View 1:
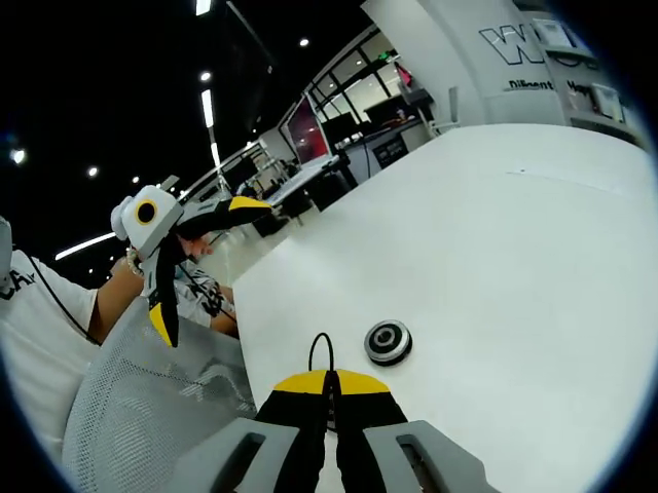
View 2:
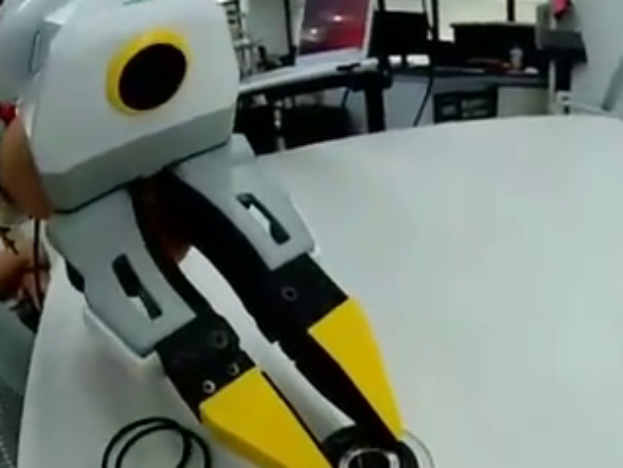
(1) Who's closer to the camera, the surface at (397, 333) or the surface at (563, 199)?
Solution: the surface at (397, 333)
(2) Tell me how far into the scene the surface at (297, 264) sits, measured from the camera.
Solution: 13.7 cm
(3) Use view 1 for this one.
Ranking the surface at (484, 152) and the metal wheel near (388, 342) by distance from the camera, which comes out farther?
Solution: the surface at (484, 152)
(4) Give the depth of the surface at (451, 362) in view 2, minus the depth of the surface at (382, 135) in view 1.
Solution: -142.2 cm
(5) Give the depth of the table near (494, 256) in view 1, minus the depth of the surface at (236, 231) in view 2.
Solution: 5.5 cm
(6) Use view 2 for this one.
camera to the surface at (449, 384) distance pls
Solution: 16.1 cm
